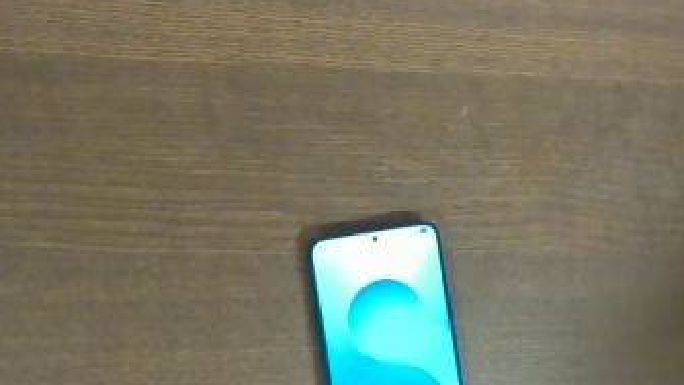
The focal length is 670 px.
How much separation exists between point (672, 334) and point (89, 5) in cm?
39.7

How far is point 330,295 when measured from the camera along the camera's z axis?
1.186ft

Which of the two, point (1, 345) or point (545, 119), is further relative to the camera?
point (545, 119)

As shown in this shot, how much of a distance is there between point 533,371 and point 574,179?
12.0 centimetres

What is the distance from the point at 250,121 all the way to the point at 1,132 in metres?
0.130

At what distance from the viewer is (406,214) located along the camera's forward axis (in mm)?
386

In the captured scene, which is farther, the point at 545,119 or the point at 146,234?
the point at 545,119

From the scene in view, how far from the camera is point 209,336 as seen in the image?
352 millimetres

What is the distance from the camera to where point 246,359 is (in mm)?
355

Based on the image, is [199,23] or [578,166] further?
[578,166]

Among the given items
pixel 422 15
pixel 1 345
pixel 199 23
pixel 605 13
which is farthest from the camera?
pixel 605 13

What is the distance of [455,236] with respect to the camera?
0.391 metres

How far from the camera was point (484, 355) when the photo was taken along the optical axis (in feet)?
1.268

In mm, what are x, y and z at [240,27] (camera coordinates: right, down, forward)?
(-57, -92, 378)

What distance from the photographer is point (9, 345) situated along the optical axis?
330 millimetres

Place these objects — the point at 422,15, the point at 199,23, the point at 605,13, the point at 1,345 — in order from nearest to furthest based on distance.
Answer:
the point at 1,345 < the point at 199,23 < the point at 422,15 < the point at 605,13

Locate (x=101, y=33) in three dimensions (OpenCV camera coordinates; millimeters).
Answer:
(-130, -85, 360)

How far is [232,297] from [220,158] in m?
0.076

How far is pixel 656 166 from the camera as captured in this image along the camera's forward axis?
0.428 m

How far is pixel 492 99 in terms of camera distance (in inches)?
16.06

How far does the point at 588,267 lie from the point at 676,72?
14.4 centimetres

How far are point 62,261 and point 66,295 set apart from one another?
0.018 meters

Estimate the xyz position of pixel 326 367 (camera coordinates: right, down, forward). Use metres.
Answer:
(-0.009, 0.097, 0.362)
